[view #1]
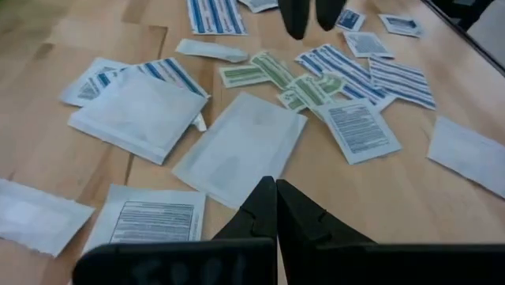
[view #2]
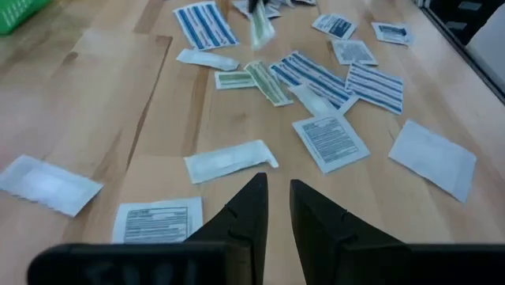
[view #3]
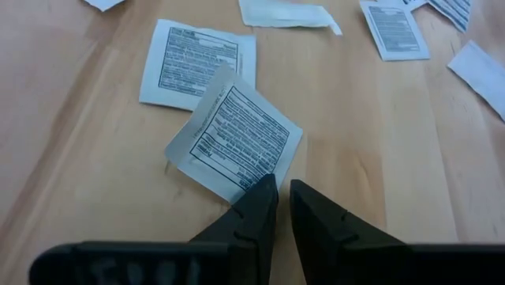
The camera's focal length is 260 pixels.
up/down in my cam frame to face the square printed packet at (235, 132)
up
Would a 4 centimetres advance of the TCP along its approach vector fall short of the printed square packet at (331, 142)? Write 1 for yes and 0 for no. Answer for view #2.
1
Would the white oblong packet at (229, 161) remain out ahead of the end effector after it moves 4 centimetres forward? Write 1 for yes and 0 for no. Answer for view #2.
1
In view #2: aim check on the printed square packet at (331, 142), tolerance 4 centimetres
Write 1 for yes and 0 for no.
0
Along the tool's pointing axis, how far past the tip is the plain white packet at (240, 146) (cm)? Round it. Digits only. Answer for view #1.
5
